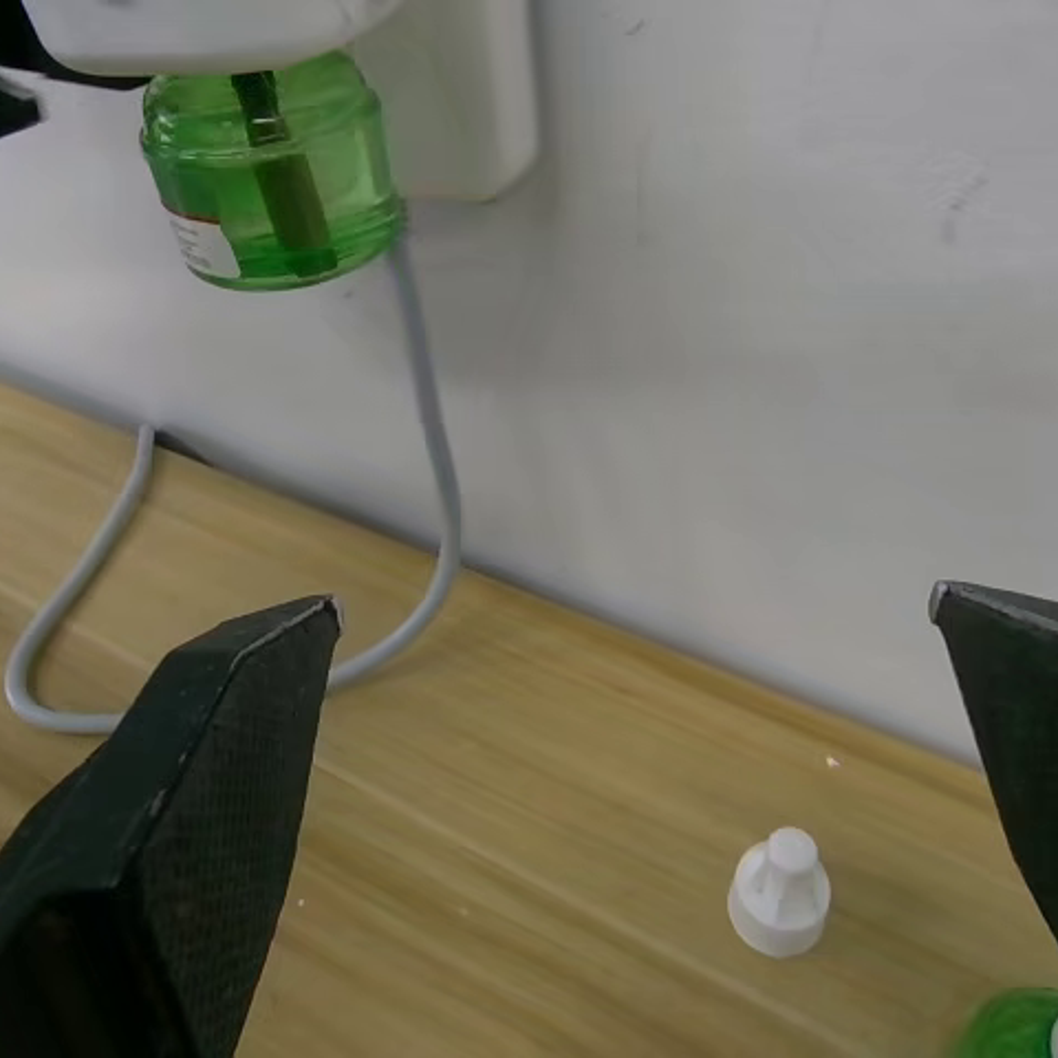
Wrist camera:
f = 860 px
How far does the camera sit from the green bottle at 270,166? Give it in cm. approximately 16.4 cm
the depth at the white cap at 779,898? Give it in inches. approximately 8.8 in
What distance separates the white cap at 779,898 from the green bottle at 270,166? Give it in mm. approximately 209 mm
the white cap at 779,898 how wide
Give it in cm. approximately 2.4 cm
